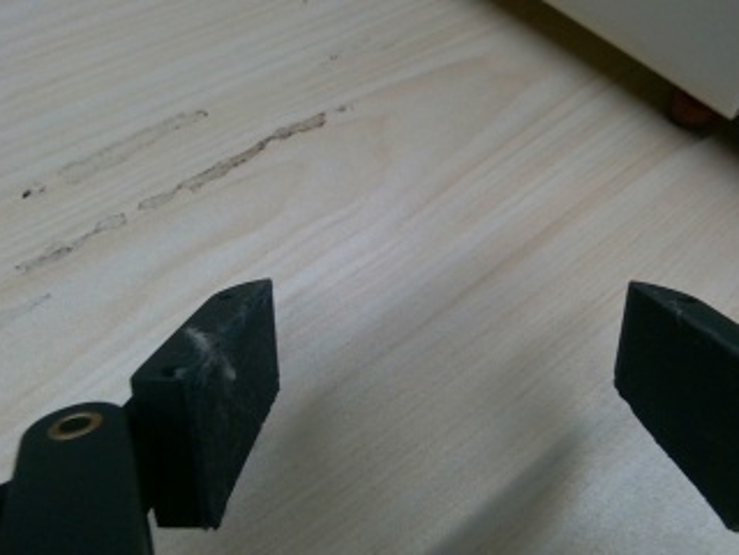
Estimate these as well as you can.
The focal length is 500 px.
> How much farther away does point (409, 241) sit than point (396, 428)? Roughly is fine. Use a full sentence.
The depth offset of point (409, 241) relative to point (396, 428) is 1 in.
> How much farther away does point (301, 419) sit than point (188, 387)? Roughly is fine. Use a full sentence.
The depth offset of point (301, 419) relative to point (188, 387) is 2 in.
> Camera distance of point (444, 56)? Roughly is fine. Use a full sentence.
The z-distance from the camera to point (444, 56) is 7 in.
